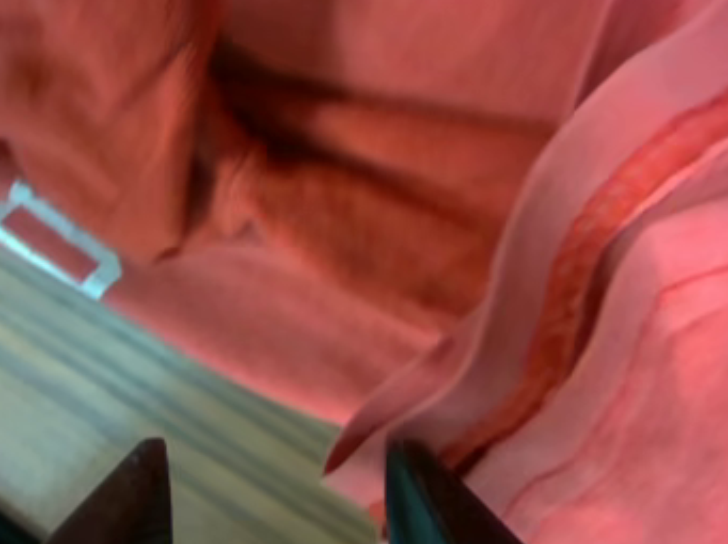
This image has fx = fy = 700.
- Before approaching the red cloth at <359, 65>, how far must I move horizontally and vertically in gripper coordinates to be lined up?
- right by 0.4 inches, up by 1.9 inches
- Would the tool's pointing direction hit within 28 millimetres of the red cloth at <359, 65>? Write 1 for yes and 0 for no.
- 0
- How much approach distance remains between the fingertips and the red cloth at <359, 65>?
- 1.6 inches
